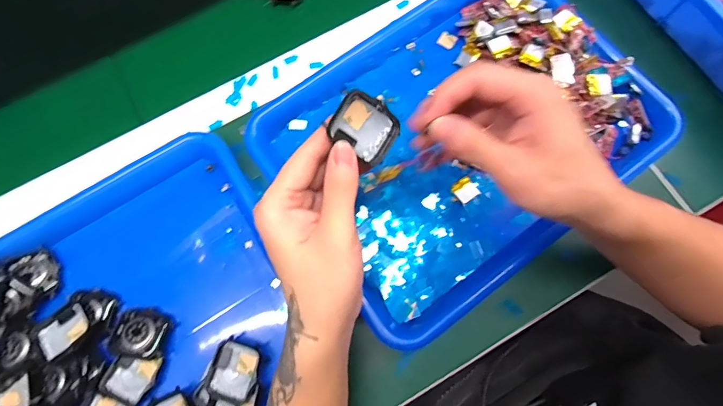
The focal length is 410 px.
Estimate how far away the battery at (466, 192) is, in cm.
36.9
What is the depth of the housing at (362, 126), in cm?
26.2
